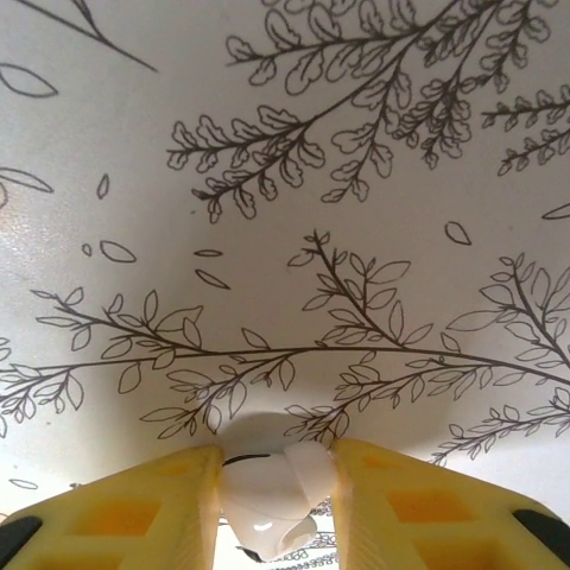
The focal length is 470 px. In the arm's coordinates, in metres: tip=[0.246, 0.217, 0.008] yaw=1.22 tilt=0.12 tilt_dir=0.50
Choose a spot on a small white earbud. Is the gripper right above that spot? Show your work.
Small white earbud: at (263, 485)
Going straight down, the gripper lands at: (274, 461)
Gap right in the image ~ -0.003 m
Gap up in the image ~ 0.008 m, after correcting for the viewing angle (in raw pixels, the point is below the landing spot)
Image right, in the arm's axes = (cos(yaw), sin(yaw)) = (cos(1.22), sin(1.22)) = (0.344, 0.939)
Image up, in the arm's axes = (-sin(yaw), cos(yaw)) = (-0.939, 0.344)
Move = gap right * image right + gap up * image up = -0.003 * (0.344, 0.939) + 0.008 * (-0.939, 0.344) = (-0.009, 0.000) m
Target = tip + move = (0.246, 0.217) + (-0.009, 0.000) = (0.237, 0.217) m
Distance to move = sqrt((-0.009)**2 + 0.000**2) = 0.009 m
Lined up (within 0.02 m)? 0.009 < 0.02, so yes
